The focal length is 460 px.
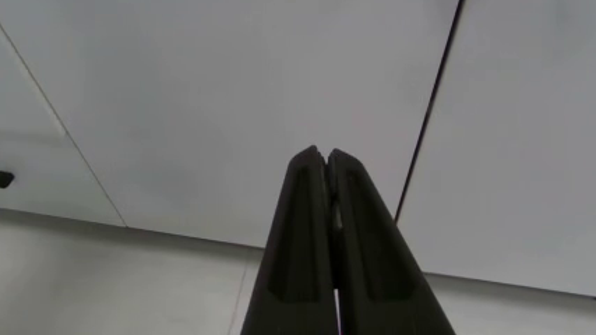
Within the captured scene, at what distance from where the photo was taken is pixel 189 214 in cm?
63.7

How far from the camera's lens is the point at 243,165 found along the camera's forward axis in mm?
522

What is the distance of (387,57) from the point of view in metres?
0.376

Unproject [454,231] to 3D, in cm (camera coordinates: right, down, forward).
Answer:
(19.2, 7.9, 55.9)

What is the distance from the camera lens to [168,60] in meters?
0.417

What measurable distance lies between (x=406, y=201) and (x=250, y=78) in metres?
0.234

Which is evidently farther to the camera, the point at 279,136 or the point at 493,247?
the point at 493,247

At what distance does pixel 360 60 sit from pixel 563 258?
39.1 centimetres

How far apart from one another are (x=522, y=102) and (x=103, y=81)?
39.0 centimetres

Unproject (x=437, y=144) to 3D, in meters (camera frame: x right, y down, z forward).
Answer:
(0.136, -0.021, 0.445)

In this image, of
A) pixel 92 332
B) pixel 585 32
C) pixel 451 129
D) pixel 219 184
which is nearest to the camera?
pixel 585 32

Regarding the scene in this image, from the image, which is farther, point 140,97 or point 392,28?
point 140,97

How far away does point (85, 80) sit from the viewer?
18.00 inches

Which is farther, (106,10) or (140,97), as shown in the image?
(140,97)

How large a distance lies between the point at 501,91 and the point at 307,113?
171mm

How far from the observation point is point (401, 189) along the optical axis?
0.509m

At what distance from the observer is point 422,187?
50.2cm

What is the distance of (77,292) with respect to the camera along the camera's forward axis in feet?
2.448

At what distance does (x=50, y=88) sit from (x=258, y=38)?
0.246 metres

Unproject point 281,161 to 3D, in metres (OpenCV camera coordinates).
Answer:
(-0.018, -0.006, 0.506)

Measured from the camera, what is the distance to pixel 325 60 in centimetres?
38.7

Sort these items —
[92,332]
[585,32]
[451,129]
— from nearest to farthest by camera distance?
[585,32] → [451,129] → [92,332]

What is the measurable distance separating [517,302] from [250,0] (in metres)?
0.632
